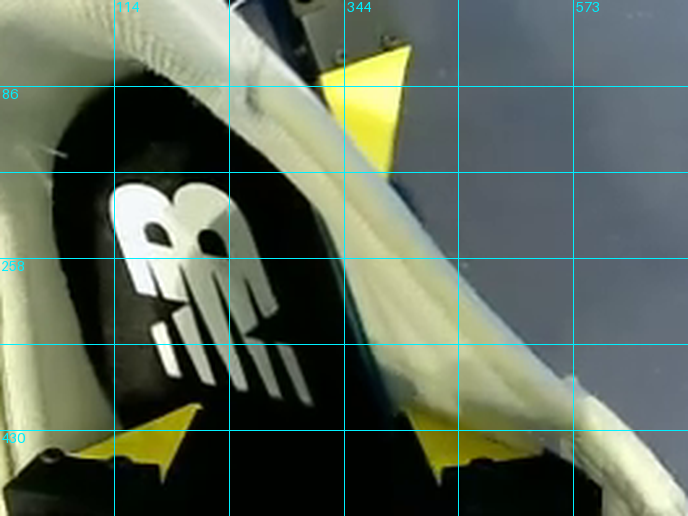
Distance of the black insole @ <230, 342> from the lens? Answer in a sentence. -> From where the picture was taken, the black insole @ <230, 342> is about 11.4 cm away.
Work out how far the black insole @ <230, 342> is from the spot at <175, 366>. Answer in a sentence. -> Taking depth into account, the black insole @ <230, 342> and the spot at <175, 366> are 1.3 cm apart.
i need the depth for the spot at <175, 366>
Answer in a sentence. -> The distance from the camera to the spot at <175, 366> is 11.3 cm.
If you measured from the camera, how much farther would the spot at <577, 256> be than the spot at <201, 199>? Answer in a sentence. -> Taking the spot at <201, 199> as the reference, the spot at <577, 256> is farther away by 5.0 cm.
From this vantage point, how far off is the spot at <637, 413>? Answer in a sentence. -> Along the camera's viewing axis, the spot at <637, 413> is 15.8 cm out.
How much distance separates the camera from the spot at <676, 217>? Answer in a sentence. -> From where the picture was taken, the spot at <676, 217> is about 16.6 cm away.
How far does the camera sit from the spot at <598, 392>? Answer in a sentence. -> The depth of the spot at <598, 392> is 15.8 cm.
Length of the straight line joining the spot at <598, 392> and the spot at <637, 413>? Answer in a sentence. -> Taking depth into account, the spot at <598, 392> and the spot at <637, 413> are 1.8 cm apart.
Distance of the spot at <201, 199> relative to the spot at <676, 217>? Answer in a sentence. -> The spot at <676, 217> and the spot at <201, 199> are 15.5 cm apart.
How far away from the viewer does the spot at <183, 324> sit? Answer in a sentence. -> The camera depth at the spot at <183, 324> is 11.3 cm.
